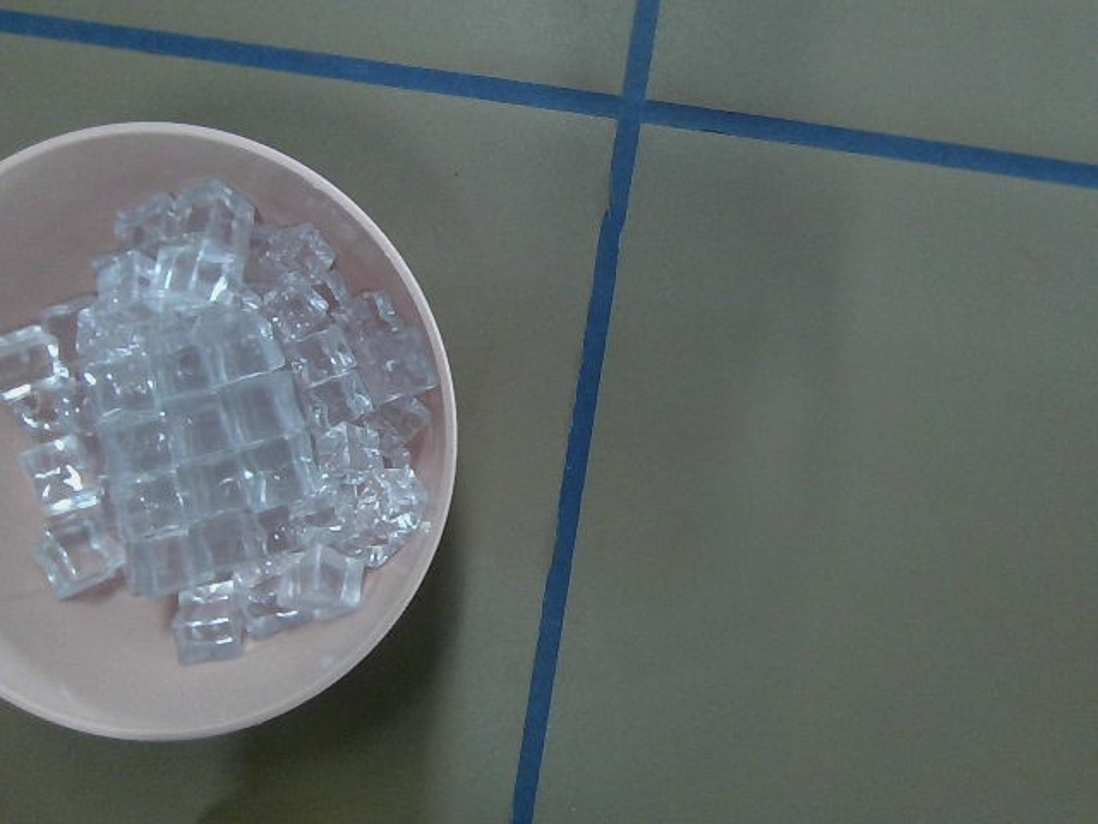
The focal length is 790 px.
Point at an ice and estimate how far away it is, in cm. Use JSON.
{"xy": [208, 625], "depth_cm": 30.7}
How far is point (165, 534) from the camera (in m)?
0.299
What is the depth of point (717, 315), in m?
0.349
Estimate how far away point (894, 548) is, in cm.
35.0
